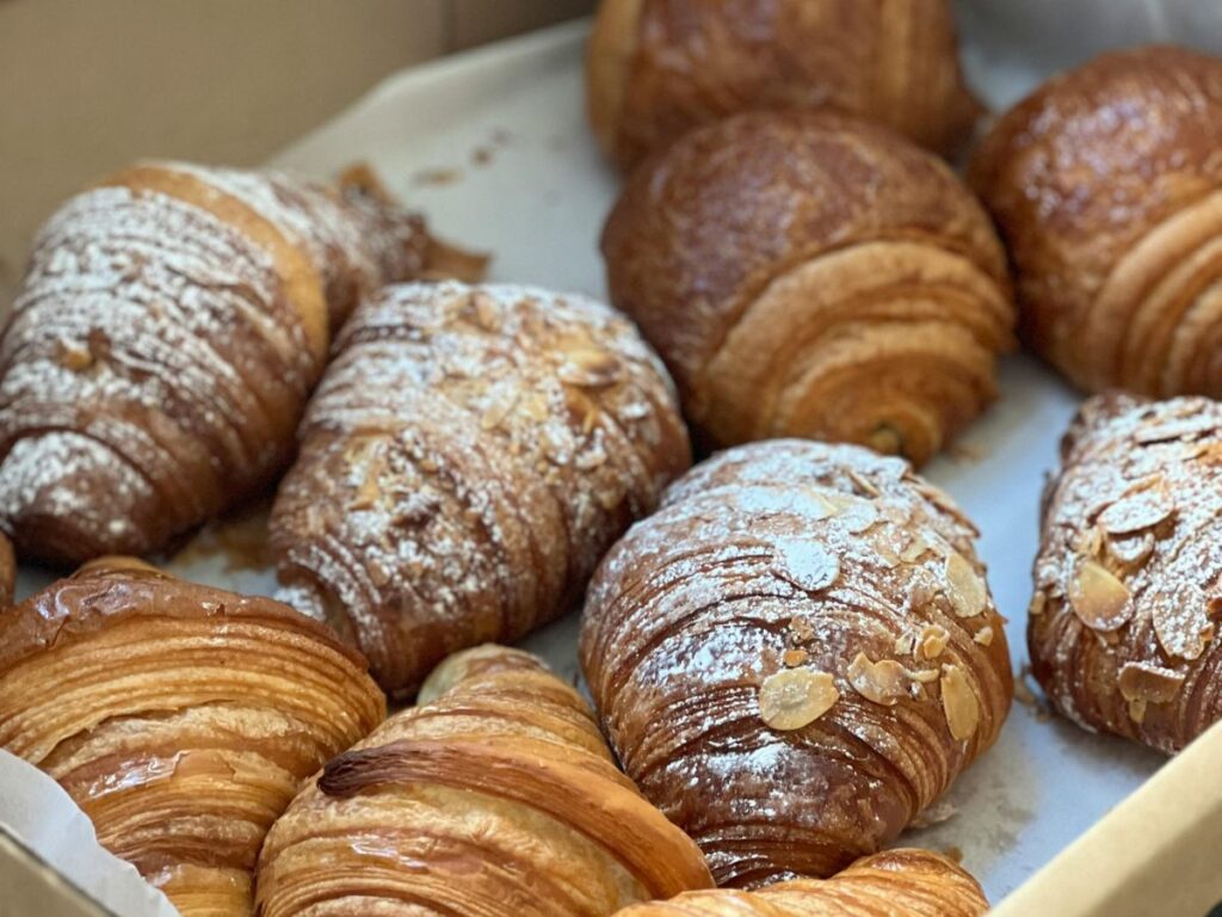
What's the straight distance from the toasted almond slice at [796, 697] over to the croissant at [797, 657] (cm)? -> roughly 0.9 centimeters
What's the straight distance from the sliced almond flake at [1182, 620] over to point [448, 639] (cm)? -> roughly 17.4 centimeters
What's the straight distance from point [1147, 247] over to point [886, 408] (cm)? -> roughly 8.4 centimeters
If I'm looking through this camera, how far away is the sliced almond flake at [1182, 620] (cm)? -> roughly 51.3 centimeters
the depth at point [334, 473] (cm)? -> roughly 56.5 centimeters
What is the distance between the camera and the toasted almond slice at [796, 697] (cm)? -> roughly 49.1 centimeters
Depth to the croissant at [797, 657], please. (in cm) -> roughly 49.5 centimeters
